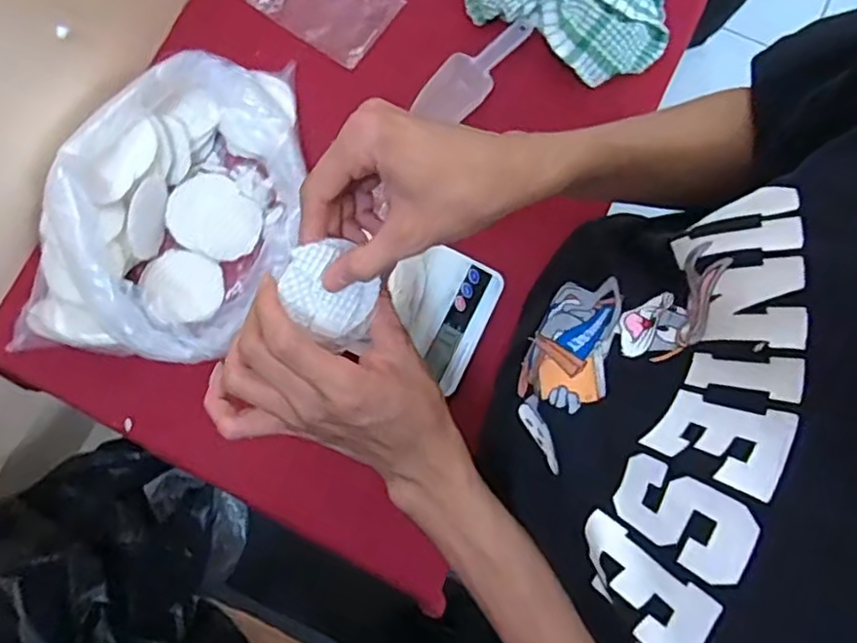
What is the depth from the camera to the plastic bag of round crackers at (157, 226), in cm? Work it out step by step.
Edge pixels: (184, 50), (184, 365)
Physical span across the line of sight ≈ 28.9 cm
Span in the image = 365 − 50 = 315 px
Focal length ≈ 640 px
Depth = focal length × physical span / span in the image = 640 × 28.9 / 315 = 58.7 cm
